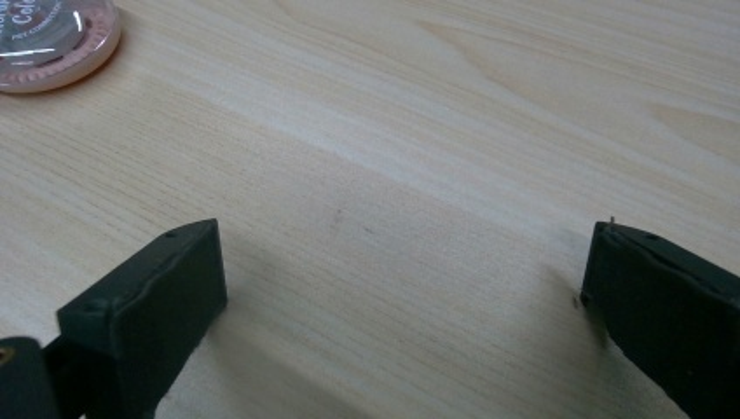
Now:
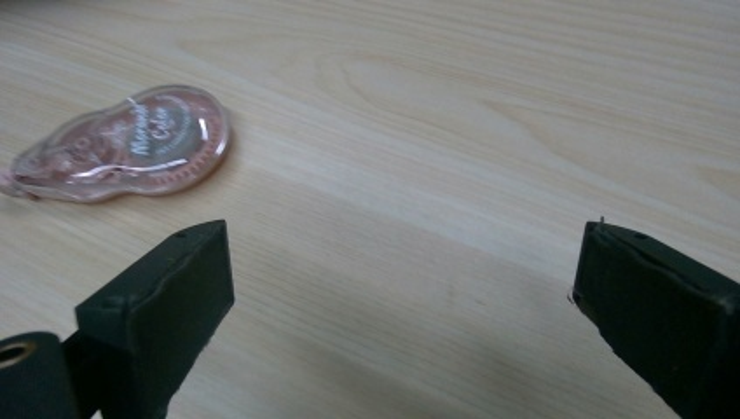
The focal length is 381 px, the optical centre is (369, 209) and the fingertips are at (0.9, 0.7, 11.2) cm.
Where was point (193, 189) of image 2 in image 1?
[63, 90]
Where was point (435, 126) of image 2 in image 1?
[359, 44]
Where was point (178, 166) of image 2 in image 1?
[48, 63]
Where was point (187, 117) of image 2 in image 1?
[58, 4]
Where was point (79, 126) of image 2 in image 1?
out of view
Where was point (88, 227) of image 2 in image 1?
out of view
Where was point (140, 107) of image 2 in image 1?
out of view
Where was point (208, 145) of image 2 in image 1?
[89, 45]
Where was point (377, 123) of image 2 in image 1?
[294, 37]
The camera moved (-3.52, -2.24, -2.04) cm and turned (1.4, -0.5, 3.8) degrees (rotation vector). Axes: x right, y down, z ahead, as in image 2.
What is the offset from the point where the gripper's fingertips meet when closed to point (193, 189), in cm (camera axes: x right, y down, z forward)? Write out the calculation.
Match in image 1: (63, 90)
Lens distortion: small
Without the rotation = (63, 90) rotated by (-1.4, 0.5, -3.8) degrees = (64, 121)
Disparity in x = 64 - 193 = -129 px
Pixels from centre = 64 - 369 = -305 px
Depth = (focal length × move right - pixels from centre × move ahead) / disparity = (381 × (-3.52) - (-305) × (-2.04)) / (-129) = (-1341.12 - 622.2) / (-129) = -1963.32 / (-129) = 15.2 cm
Right of the camera = (x - centre x) × depth / focal length = (193 - 369) × 15.2 / 381 = -7.0 cm
Down from the camera = (y - centre y) × depth / focal length = (189 - 209) × 15.2 / 381 = -0.8 cm
From the fingertips = (right, down, depth) - fingertips = (-7.0, -0.8, 15.2) - (0.9, 0.7, 11.2) = (-7.9, -1.5, 4.0) cm
Between the fingers? no
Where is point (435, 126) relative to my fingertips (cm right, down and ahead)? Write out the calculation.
Match in image 1: (359, 44)
Lens distortion: small
Without the rotation = (359, 44) rotated by (-1.4, 0.5, -3.8) degrees = (352, 56)
Disparity in x = 352 - 435 = -83 px
Pixels from centre = 352 - 369 = -17 px
Depth = (focal length × move right - pixels from centre × move ahead) / disparity = (381 × (-3.52) - (-17) × (-2.04)) / (-83) = (-1341.12 - 34.68) / (-83) = -1375.8 / (-83) = 16.6 cm
Right of the camera = (x - centre x) × depth / focal length = (435 - 369) × 16.6 / 381 = 2.9 cm
Down from the camera = (y - centre y) × depth / focal length = (126 - 209) × 16.6 / 381 = -3.6 cm
From the fingertips = (right, down, depth) - fingertips = (2.9, -3.6, 16.6) - (0.9, 0.7, 11.2) = (2.0, -4.3, 5.4) cm
Between the fingers? no
